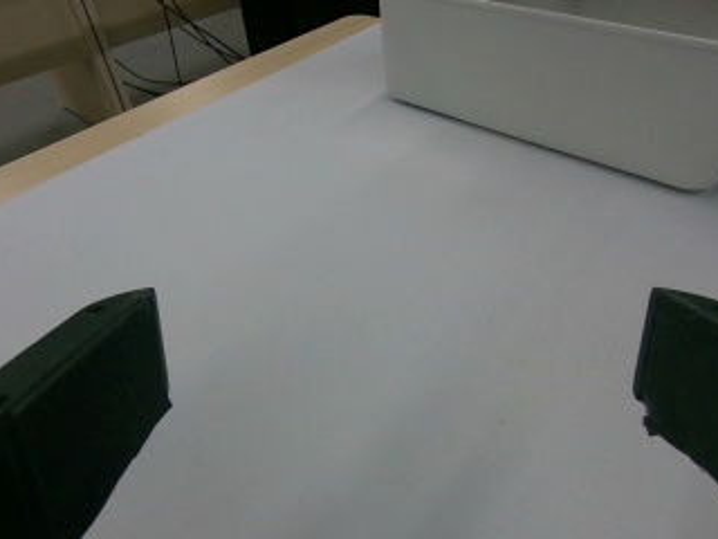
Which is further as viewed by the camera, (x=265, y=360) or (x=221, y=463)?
(x=265, y=360)

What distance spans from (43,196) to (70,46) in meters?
1.433

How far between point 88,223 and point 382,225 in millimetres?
194

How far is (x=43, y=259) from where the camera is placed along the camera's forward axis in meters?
0.295

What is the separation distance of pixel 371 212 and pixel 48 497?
273 millimetres

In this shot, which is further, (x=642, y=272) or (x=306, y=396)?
(x=642, y=272)

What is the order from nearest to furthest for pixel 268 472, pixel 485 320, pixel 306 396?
pixel 268 472 → pixel 306 396 → pixel 485 320

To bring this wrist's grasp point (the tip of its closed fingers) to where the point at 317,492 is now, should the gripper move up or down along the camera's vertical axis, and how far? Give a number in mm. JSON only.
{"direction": "down", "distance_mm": 80}

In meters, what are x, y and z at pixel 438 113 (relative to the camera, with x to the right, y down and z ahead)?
(0.069, -0.134, 0.419)

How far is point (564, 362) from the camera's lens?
0.763 ft

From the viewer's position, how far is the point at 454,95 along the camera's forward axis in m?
0.383

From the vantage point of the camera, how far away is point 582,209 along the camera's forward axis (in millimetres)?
318

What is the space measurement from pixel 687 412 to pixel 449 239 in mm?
222

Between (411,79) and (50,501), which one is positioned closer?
(50,501)

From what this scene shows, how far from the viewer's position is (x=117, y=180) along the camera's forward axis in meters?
0.357

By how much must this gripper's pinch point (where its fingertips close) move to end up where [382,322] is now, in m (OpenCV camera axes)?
(0.002, 0.020, 0.140)

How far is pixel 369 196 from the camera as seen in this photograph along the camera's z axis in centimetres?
33.4

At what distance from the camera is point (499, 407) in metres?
0.217

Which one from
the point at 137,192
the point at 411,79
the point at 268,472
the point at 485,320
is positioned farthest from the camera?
the point at 411,79

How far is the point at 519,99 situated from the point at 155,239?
268mm

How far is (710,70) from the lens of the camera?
0.882ft

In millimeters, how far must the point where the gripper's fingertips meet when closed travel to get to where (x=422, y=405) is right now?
119

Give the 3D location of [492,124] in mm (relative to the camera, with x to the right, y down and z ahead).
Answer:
(104, -112, 377)

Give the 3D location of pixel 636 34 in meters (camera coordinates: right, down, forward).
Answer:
(0.161, -0.136, 0.279)

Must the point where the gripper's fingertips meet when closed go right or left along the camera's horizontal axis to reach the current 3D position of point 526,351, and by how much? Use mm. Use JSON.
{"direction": "right", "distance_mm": 72}

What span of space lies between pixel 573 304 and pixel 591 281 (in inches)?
0.88

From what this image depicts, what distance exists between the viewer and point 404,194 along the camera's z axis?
336 mm
